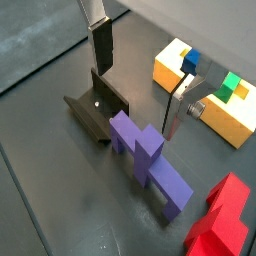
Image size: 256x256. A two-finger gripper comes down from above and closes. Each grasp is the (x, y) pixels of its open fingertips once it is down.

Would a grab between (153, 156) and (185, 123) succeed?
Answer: No

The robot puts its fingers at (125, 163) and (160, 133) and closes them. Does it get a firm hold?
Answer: Yes

